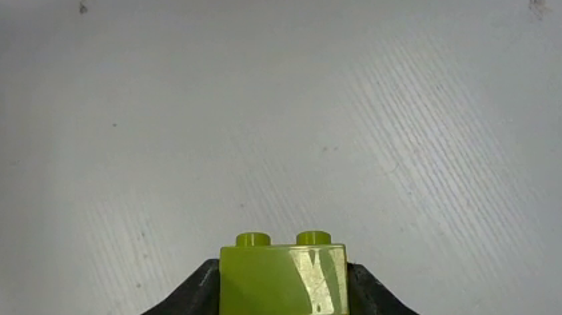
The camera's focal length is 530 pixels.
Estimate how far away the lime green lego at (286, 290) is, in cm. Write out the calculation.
Actual size: about 3.1 cm
Opposite edges: (220, 290), (346, 290)
Apparent size = 346 - 220 = 126 px
Distance from the camera = focal length * actual size / apparent size = 530 * 3.1 / 126 = 13.0 cm
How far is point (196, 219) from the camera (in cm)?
36.2
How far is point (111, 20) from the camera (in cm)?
43.2
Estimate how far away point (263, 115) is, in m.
0.376
